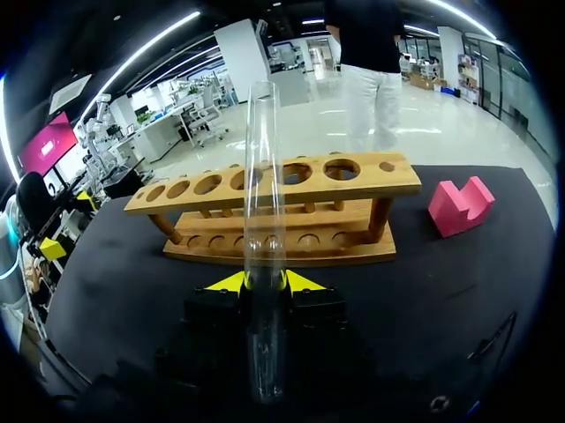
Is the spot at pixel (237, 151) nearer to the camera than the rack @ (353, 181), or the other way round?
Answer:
rack @ (353, 181)
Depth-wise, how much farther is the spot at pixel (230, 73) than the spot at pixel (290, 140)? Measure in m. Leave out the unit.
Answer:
1.800
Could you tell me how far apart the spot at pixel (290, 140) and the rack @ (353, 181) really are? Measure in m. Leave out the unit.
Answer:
2.137
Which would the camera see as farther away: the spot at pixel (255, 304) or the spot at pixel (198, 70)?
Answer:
spot at pixel (198, 70)
